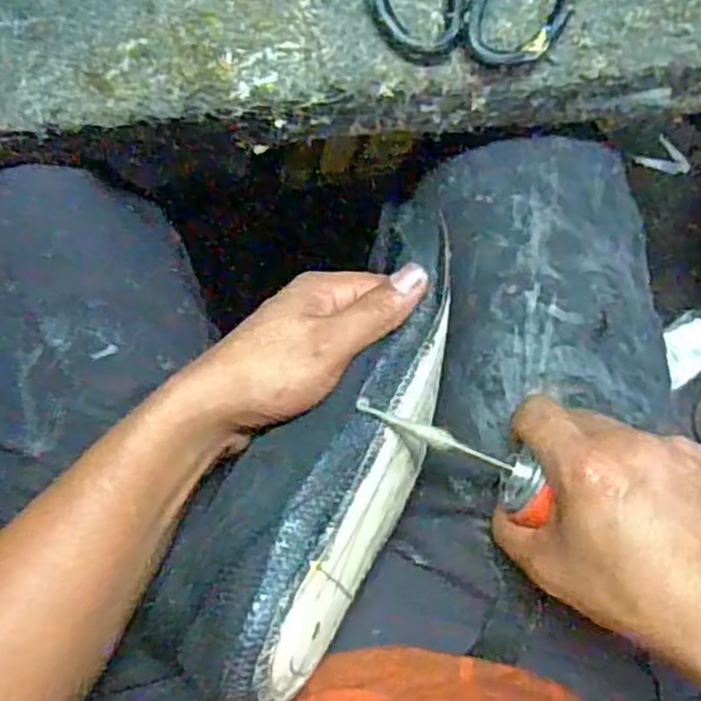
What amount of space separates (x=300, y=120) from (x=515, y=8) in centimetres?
12.1

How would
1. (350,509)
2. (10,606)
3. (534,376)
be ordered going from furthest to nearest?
(534,376) > (350,509) > (10,606)

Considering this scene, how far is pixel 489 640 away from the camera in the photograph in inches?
14.90

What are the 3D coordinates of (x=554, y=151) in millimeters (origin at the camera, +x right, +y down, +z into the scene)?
(116, -114, 427)

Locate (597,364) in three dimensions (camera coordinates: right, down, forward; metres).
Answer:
(0.133, 0.009, 0.402)

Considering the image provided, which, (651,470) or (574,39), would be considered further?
(574,39)

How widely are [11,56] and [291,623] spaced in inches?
12.32

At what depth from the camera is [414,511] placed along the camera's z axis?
0.414 metres

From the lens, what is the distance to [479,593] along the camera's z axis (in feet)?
1.279

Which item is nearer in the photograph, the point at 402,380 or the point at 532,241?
the point at 402,380

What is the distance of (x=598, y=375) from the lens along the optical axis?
1.316 feet

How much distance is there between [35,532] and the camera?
31.3 centimetres

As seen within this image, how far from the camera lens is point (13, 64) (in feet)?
1.168

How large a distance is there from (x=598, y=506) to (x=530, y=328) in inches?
4.76

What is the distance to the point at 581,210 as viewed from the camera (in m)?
0.422

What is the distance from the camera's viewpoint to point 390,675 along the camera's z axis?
13.93 inches

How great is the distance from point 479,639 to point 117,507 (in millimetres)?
204

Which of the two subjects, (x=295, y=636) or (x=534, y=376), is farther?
(x=534, y=376)

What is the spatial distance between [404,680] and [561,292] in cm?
22.2

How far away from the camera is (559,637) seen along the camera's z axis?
1.216ft

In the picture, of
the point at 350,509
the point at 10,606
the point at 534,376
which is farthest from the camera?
the point at 534,376

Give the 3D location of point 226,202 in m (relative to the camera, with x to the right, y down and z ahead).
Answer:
(-0.073, -0.085, 0.412)

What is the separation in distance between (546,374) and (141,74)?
26.7 cm
